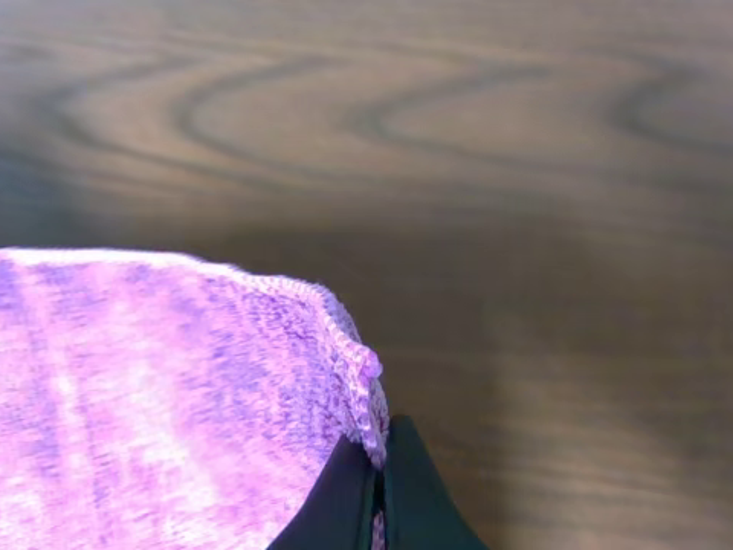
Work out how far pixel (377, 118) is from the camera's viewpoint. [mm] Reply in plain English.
The distance from the camera to pixel (377, 118) is 269 mm.

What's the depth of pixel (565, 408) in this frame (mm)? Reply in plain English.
The camera sees pixel (565, 408) at a depth of 205 mm.

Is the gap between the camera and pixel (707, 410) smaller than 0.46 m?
yes

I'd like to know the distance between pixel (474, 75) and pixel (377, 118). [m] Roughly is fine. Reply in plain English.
Between pixel (474, 75) and pixel (377, 118), the distance is 0.06 m.

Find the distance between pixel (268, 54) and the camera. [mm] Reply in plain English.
From the viewpoint of this photo, pixel (268, 54) is 297 mm away.

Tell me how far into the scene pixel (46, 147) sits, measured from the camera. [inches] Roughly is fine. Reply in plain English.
Seen from the camera, pixel (46, 147) lies at a depth of 12 in.

